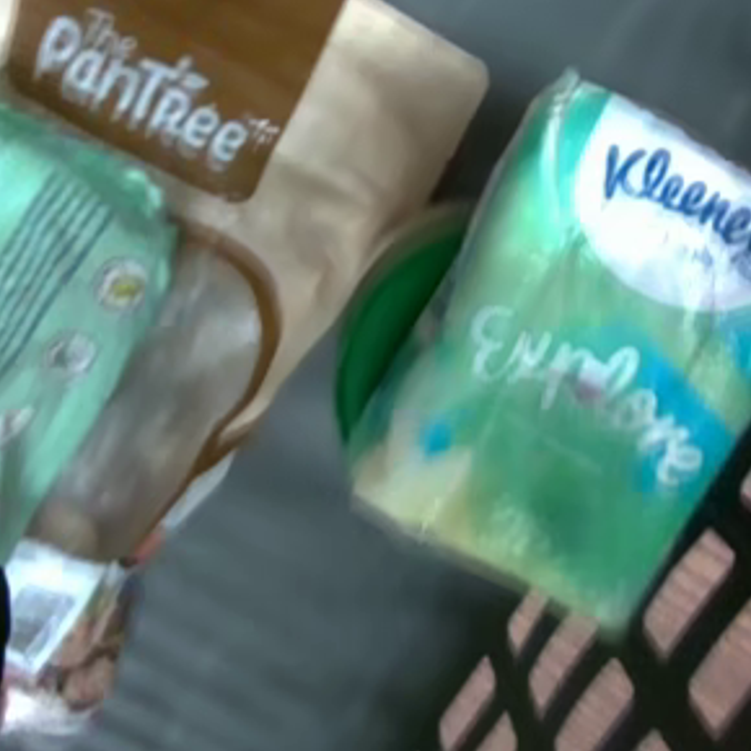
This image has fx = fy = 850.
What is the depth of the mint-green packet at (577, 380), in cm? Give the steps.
True size ≈ 7.4 cm
Edge pixels: (475, 562), (708, 150)
Apparent size = √((708 - 475)² + (562 - 150)²) = 473 px
Depth = focal length × true size / apparent size = 850 × 7.4 / 473 = 13.3 cm
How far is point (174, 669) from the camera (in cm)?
25.8
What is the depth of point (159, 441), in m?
0.23
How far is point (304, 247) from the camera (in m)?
0.22
